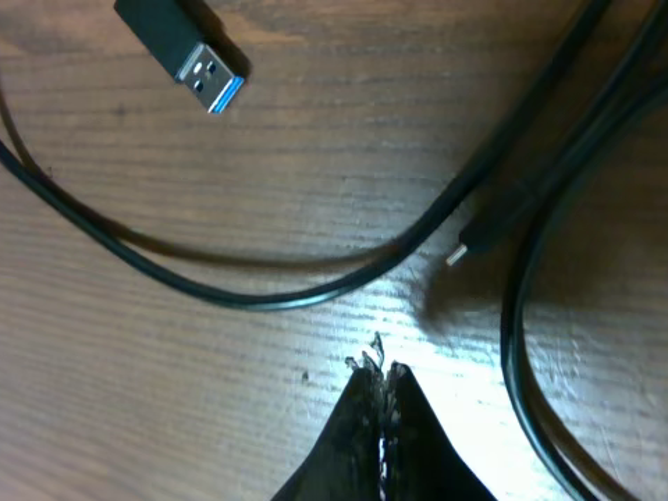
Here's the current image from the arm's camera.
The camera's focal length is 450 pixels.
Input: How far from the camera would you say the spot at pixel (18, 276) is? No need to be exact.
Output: Roughly 17 cm
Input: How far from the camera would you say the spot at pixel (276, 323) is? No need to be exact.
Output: Roughly 13 cm
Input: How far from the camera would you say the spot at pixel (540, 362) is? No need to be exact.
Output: Roughly 10 cm
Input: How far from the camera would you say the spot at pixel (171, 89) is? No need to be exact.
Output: Roughly 13 cm
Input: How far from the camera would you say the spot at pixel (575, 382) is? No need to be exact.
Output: Roughly 10 cm
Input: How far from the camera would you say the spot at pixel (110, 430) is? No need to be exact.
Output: Roughly 17 cm
